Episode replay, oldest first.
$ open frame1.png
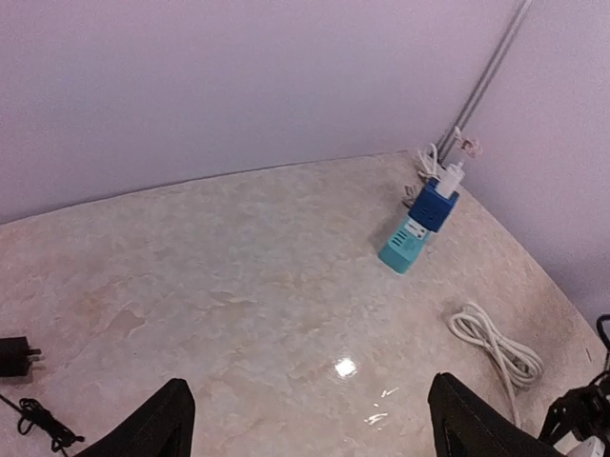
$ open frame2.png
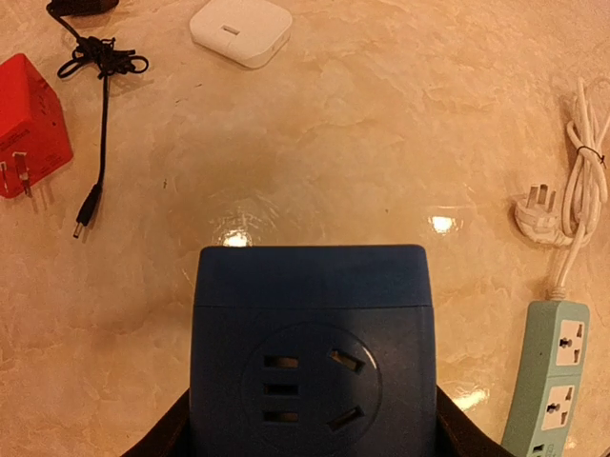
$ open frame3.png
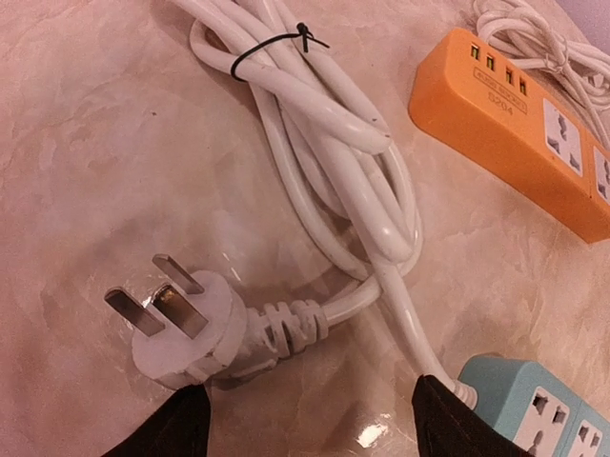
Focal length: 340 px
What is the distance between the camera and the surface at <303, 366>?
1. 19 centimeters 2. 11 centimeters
2.
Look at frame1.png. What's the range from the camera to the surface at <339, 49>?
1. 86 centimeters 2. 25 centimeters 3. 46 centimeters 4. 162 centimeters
3.
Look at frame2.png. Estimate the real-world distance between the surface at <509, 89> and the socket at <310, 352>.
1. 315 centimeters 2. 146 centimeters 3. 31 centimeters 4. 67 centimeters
3.
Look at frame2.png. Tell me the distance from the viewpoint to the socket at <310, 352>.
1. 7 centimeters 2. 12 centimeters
1.
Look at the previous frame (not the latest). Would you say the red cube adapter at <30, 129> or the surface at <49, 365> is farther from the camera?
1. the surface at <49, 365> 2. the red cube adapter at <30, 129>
1.
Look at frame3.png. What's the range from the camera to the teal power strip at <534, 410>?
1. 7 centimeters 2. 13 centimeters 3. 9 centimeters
3.
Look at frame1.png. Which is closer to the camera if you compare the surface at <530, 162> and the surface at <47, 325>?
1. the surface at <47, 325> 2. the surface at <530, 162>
1.
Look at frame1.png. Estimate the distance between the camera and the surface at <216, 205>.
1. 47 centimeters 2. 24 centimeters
1.
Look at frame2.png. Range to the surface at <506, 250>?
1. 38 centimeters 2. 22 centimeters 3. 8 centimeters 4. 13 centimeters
2.
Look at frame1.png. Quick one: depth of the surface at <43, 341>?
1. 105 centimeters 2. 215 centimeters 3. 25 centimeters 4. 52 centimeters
3.
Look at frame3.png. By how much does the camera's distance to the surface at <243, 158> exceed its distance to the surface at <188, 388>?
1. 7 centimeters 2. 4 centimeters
2.
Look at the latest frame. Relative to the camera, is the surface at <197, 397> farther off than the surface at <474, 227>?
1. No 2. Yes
1.
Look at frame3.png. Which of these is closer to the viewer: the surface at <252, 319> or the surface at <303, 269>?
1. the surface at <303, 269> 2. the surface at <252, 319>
2.
